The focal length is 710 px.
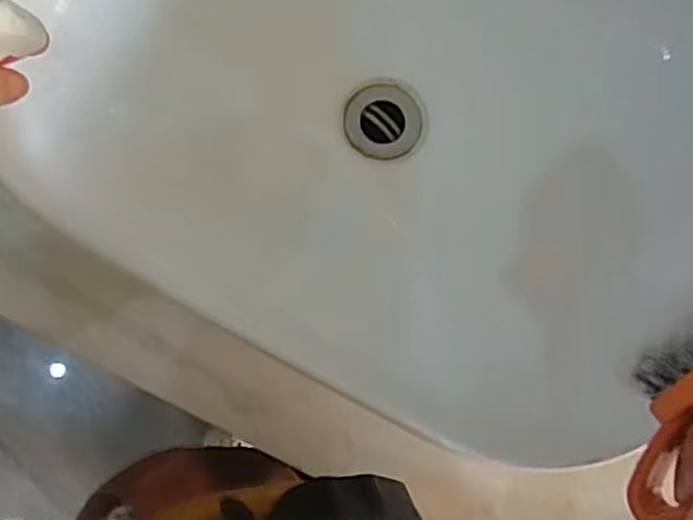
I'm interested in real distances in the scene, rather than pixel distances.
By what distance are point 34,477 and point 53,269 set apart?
0.871 meters

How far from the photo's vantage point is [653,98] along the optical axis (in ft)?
1.599

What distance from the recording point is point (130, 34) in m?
0.496

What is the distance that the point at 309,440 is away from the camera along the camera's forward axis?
0.530m

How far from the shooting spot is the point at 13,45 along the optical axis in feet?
1.101

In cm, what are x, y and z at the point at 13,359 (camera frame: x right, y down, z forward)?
(-59.5, 17.7, 125.0)

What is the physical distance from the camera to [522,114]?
1.733 ft

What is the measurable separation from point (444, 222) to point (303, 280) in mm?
114

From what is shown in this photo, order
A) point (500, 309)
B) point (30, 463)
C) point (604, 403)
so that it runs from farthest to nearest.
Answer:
point (30, 463) → point (500, 309) → point (604, 403)

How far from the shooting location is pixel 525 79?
528 millimetres

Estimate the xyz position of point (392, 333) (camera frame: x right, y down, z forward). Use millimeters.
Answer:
(31, 50, 485)

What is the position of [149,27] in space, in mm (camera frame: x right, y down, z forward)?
(-141, -166, 502)

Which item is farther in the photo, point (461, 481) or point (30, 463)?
point (30, 463)

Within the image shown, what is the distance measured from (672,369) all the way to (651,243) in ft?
0.587

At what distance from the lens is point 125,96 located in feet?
1.622

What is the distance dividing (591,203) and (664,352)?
0.652ft

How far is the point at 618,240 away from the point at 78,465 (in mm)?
1061

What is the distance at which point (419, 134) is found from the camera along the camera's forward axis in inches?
21.40

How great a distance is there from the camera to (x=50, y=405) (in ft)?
4.066

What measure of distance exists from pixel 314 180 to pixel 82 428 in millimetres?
916

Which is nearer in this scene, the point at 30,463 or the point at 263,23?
the point at 263,23

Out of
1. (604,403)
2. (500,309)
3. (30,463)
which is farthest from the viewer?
(30,463)
